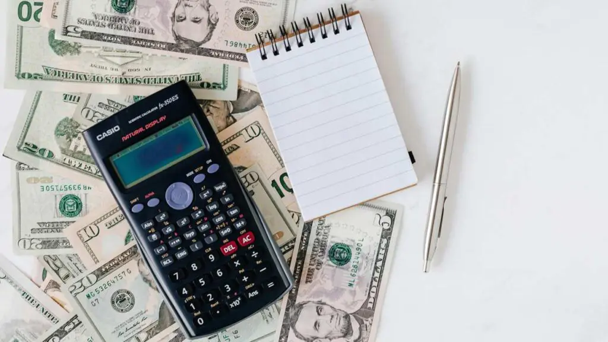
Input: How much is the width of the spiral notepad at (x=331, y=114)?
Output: 8.0 cm.
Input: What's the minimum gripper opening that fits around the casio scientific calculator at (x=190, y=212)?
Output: 7.8 cm.
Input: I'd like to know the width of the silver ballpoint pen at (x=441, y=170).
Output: 0.9 cm.
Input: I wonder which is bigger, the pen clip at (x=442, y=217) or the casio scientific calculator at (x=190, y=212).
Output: The casio scientific calculator.
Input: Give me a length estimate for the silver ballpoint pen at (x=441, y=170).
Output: 14.4 cm.
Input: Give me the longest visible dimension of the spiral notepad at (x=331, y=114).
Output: 12.9 cm.
